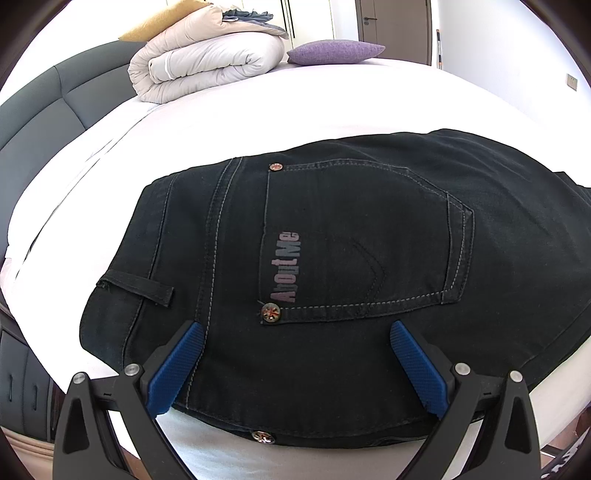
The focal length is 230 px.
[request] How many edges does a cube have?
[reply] Twelve edges
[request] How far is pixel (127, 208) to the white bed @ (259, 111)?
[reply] Approximately 287 millimeters.
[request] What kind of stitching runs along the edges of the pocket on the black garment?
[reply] Light-coloured stitching runs in lines along the pocket's edges.
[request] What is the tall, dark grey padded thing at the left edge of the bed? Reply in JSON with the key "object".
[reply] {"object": "headboard"}
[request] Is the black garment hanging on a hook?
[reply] No, it's on the bed.
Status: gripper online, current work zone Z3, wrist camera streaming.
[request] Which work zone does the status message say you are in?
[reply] The status message gives the work zone as Z3.
